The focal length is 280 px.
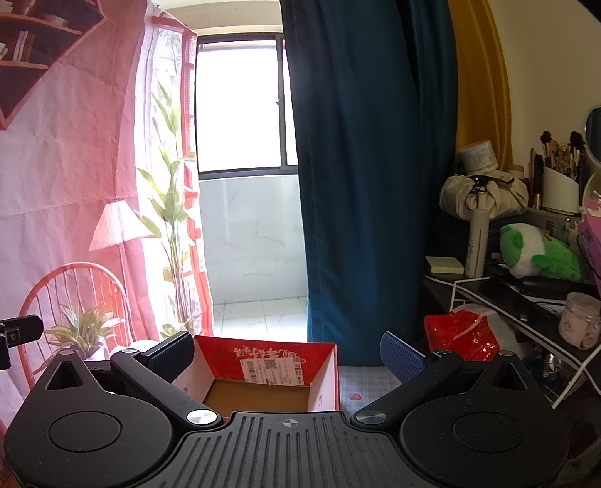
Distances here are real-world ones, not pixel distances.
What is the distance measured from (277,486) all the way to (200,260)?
123.2 cm

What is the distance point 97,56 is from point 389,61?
2.458ft

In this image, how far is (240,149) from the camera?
218.5 centimetres

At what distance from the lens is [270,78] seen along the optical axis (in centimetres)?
209.5

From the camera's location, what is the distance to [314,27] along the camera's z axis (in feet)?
1.715

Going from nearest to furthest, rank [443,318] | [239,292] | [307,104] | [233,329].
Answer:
[443,318]
[307,104]
[233,329]
[239,292]

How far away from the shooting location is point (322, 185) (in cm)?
61.4

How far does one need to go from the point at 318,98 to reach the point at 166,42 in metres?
0.760

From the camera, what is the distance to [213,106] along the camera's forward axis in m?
2.076

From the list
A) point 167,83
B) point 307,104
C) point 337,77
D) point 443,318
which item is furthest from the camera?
point 167,83

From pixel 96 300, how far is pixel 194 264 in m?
0.540

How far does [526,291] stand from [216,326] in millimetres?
1864

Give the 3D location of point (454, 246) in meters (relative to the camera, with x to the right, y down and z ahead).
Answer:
(0.394, 0.000, 0.662)

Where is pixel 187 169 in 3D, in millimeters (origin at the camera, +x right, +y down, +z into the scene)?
(-448, -308, 1073)

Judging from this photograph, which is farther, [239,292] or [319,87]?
[239,292]

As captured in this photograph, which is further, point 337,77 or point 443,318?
point 337,77

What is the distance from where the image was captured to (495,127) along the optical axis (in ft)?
2.480

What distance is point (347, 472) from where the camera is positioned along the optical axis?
3.9 cm

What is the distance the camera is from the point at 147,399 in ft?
0.193

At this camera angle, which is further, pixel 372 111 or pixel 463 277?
pixel 463 277

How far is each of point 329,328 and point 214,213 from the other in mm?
1700

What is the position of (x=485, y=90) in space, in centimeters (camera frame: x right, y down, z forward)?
(64.2, -54.0, 73.7)

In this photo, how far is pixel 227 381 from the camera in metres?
0.584
